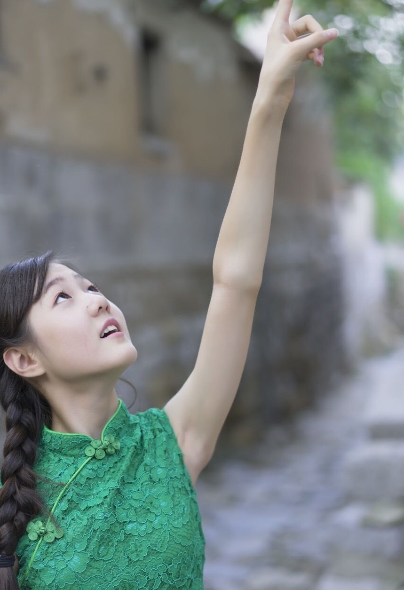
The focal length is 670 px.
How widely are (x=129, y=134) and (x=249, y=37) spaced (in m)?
8.67

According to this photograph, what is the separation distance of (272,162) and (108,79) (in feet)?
12.0

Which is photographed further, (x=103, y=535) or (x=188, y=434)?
(x=188, y=434)

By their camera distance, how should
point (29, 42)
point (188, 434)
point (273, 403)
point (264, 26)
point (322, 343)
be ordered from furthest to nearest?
1. point (264, 26)
2. point (322, 343)
3. point (273, 403)
4. point (29, 42)
5. point (188, 434)

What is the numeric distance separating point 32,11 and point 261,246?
10.6 feet

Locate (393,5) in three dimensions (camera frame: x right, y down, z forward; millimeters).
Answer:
(848, -1282, 2994)

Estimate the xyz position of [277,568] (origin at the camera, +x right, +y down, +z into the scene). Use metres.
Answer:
(0.42, 1.53, 3.76)

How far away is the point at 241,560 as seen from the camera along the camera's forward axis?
155 inches

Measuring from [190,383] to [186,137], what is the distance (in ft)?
15.3

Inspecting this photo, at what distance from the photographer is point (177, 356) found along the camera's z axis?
5.39 meters

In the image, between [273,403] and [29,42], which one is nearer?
[29,42]

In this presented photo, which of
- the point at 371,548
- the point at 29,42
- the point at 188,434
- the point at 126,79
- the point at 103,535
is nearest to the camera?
the point at 103,535

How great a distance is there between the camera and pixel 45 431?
1269mm

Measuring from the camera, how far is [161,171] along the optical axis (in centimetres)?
536

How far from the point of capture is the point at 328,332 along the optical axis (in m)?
9.47

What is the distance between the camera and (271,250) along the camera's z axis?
7.30 m

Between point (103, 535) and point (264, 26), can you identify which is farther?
point (264, 26)

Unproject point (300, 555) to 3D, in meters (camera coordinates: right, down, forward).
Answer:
(0.57, 1.51, 3.88)

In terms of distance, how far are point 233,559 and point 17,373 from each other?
9.99 ft

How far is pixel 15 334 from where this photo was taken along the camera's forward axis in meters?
1.29

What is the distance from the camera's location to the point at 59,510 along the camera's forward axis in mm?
1180

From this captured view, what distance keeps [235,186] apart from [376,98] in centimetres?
575

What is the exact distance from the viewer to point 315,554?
3873mm
